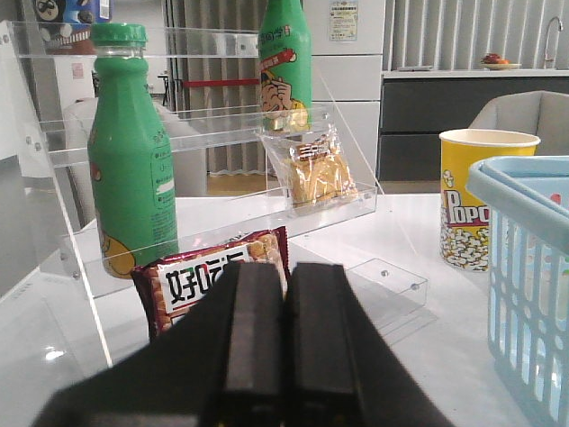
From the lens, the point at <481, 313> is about 50.8 cm away.
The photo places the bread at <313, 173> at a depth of 50.1 cm.
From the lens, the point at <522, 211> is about 29.5 cm away.
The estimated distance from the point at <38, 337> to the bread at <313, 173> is 34.4 cm.
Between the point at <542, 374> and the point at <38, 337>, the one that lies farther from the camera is the point at <38, 337>.
